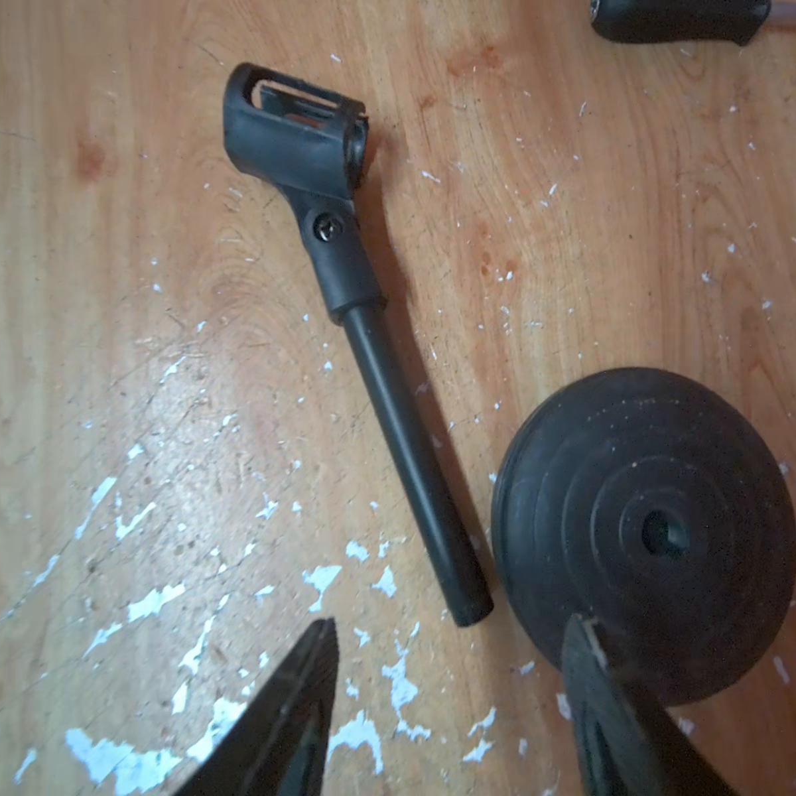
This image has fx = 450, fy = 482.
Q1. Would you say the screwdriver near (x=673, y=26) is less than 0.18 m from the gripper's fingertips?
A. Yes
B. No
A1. B.

